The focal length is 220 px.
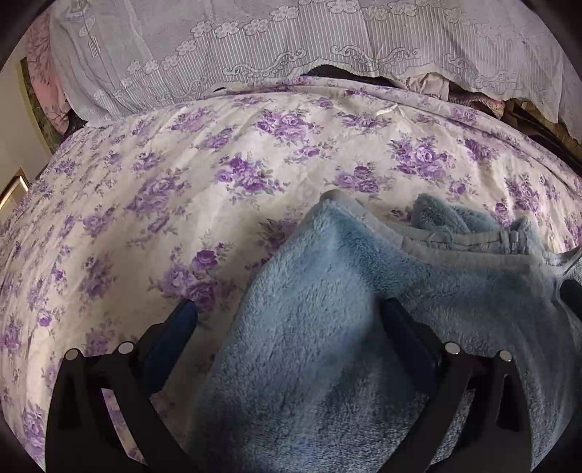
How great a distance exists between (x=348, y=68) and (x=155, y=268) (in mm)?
460

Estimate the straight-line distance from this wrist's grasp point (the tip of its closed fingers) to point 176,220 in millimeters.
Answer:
102

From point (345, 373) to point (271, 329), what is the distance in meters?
0.036

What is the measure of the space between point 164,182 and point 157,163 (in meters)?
0.054

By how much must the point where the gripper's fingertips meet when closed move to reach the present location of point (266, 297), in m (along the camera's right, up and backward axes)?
(-0.008, 0.012, 0.046)

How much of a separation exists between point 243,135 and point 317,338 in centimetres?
21.2

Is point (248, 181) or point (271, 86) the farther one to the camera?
point (271, 86)

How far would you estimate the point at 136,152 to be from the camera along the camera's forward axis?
0.852 feet

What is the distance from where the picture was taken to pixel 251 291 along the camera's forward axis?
0.086 metres

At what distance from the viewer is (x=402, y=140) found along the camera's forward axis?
8.44 inches

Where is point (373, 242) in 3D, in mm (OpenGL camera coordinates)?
(38, -1, -94)

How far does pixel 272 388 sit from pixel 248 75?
51.0 cm

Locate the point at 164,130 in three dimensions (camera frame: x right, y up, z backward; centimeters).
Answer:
(-19.1, 16.9, -27.9)

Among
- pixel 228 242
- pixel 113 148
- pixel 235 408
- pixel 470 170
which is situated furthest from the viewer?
pixel 113 148

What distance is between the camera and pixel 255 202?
0.174 metres

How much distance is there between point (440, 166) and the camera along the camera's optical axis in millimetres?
193

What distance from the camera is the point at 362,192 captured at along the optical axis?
185 mm

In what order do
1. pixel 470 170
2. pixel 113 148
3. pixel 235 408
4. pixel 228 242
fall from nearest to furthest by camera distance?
pixel 235 408 → pixel 228 242 → pixel 470 170 → pixel 113 148

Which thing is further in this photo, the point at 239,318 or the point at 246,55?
the point at 246,55

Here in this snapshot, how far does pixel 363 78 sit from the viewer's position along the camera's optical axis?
0.339 m

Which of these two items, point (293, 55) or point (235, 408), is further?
point (293, 55)

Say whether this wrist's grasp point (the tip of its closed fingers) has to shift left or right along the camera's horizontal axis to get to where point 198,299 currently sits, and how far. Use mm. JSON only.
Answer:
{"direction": "left", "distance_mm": 54}

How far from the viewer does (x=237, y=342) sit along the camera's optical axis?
0.247 feet

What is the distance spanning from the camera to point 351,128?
232mm

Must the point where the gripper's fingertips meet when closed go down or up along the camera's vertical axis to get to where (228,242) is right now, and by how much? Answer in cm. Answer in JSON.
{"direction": "up", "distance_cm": 3.2}

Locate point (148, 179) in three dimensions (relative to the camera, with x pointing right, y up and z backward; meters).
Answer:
(-0.153, 0.066, -0.205)

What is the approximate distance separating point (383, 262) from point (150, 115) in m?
0.512
